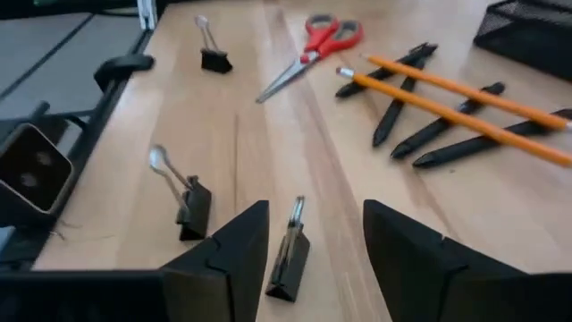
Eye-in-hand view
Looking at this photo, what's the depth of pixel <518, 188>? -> 175 millimetres.
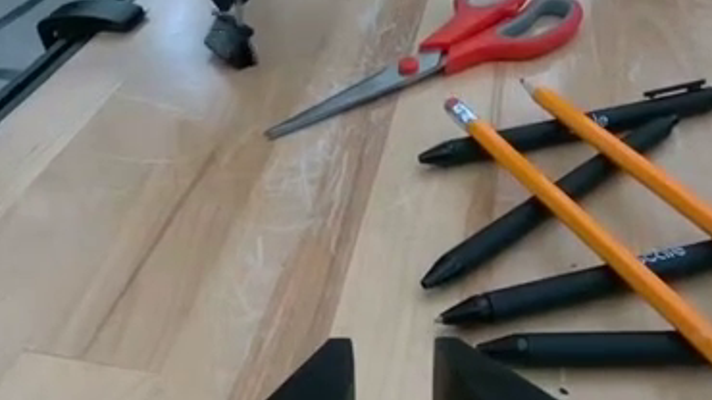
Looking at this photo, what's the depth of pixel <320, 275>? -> 209 millimetres.
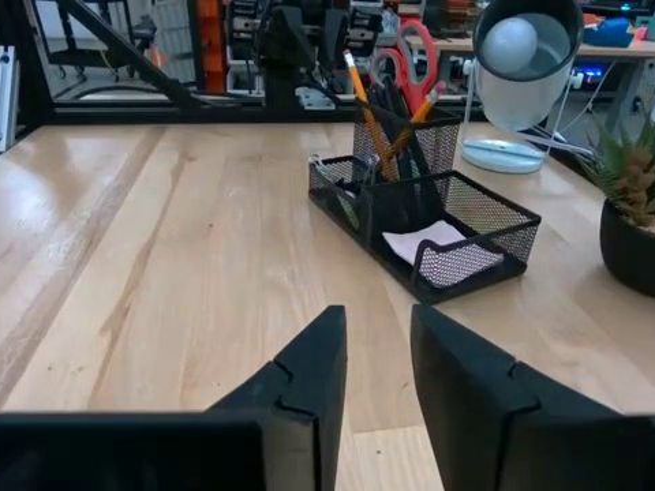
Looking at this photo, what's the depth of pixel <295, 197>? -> 470 millimetres.
